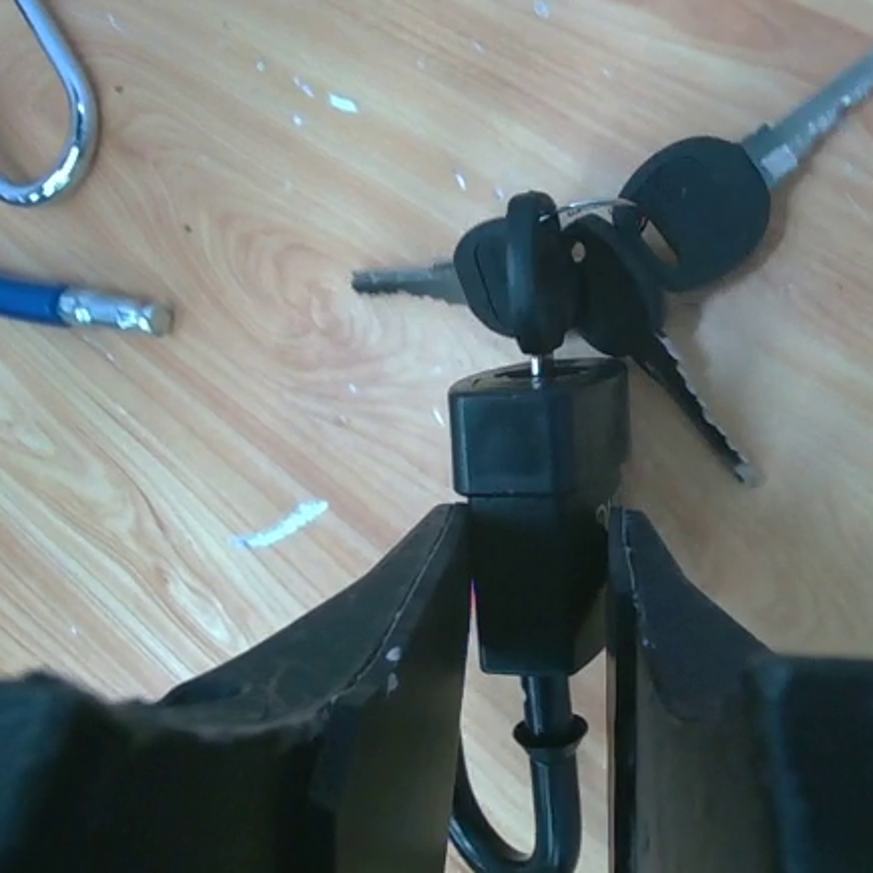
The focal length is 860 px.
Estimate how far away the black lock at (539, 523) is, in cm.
13.9
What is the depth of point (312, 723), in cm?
5.9
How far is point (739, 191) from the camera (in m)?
0.163
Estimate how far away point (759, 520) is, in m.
0.176
